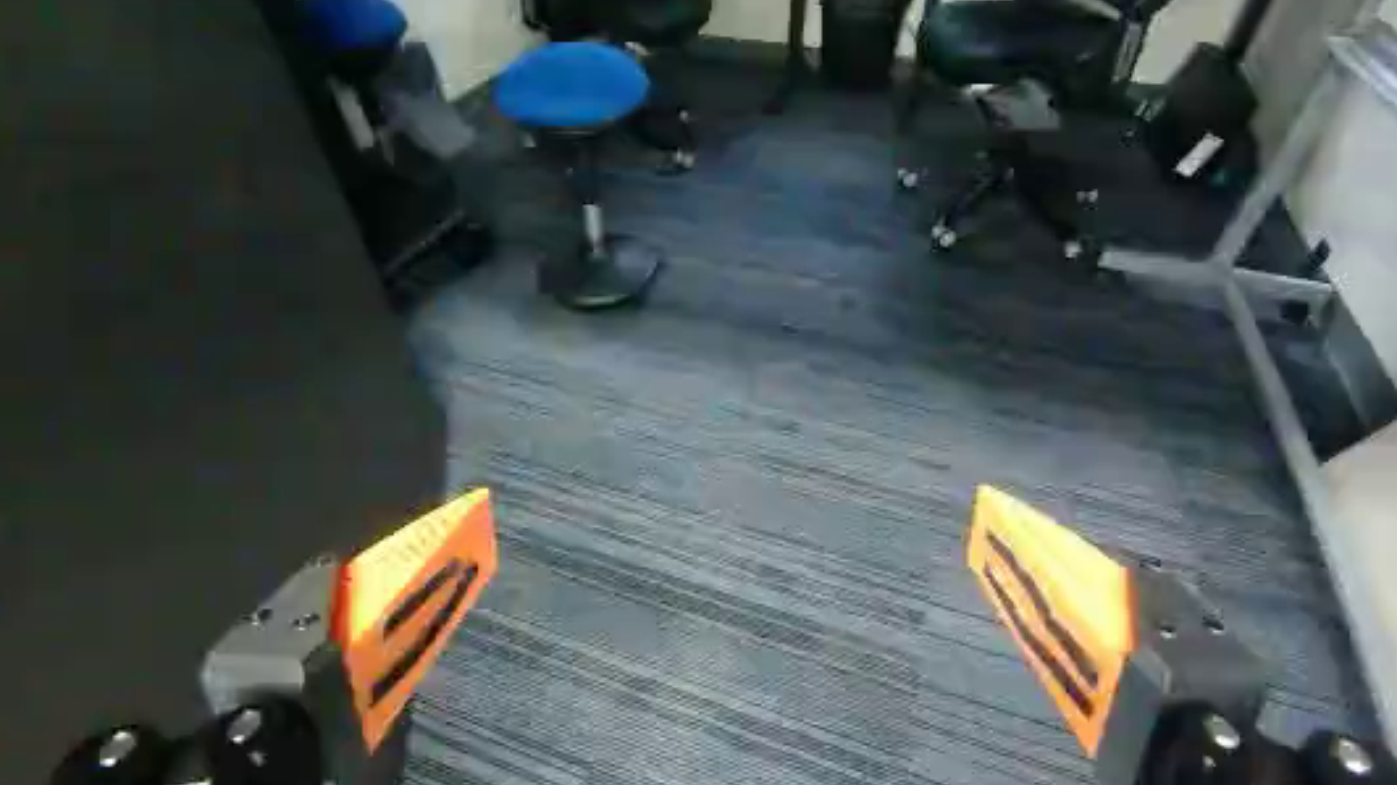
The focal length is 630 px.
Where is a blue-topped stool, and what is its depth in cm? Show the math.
Location: (568, 93)
Edges: (560, 42), (623, 302)
Size in pixels = √((623 − 560)² + (302 − 42)²) = 268 px
True size ≈ 60.9 cm
Distance = focal length × true size / size in pixels = 630 × 60.9 / 268 = 143.2 cm
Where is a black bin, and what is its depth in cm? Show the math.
Location: (865, 9)
Edges: (823, 31), (896, 31)
Size in pixels = 896 − 823 = 73 px
True size ≈ 30.1 cm
Distance = focal length × true size / size in pixels = 630 × 30.1 / 73 = 259.8 cm
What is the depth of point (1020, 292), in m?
1.700
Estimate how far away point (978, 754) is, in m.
0.911
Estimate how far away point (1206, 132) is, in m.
2.086
